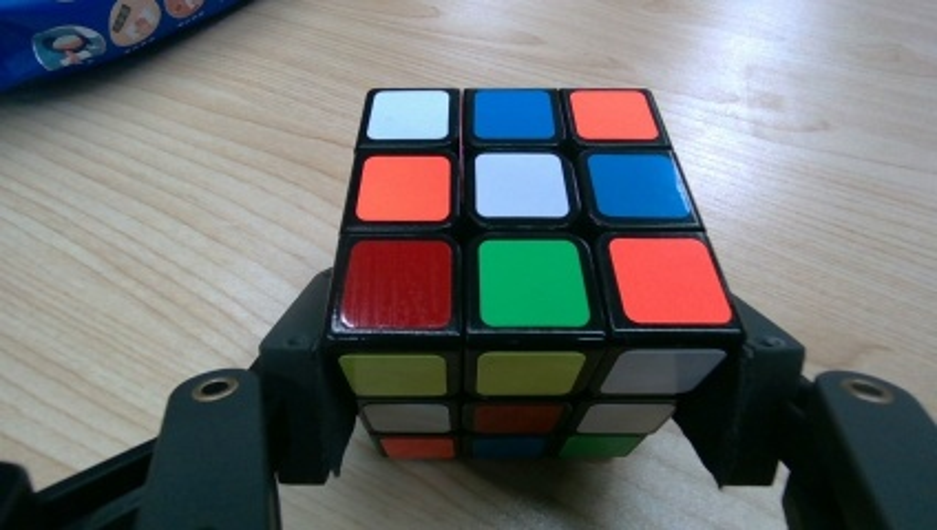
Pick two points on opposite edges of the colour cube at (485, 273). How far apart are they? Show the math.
True span ≈ 5.2 cm
Endpoints: (334, 273), (721, 273)
Apparent span = 721 − 334 = 387 px
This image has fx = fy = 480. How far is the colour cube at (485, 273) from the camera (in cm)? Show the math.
Depth = focal length × true span ÷ apparent span = 480 × 5.2 ÷ 387 = 6.4 cm
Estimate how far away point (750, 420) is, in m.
0.065
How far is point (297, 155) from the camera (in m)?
0.163
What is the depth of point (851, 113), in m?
0.186
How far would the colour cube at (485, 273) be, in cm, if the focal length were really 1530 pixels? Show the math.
Depth = focal length × true span ÷ apparent span = 1530 × 5.2 ÷ 387 = 20.6 cm
